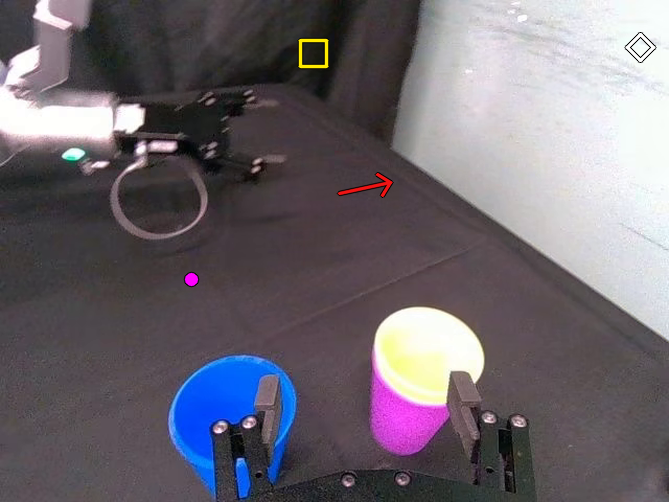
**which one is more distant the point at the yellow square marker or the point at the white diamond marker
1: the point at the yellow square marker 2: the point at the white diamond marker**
1

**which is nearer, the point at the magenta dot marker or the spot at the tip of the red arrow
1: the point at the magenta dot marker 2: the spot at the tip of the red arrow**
1

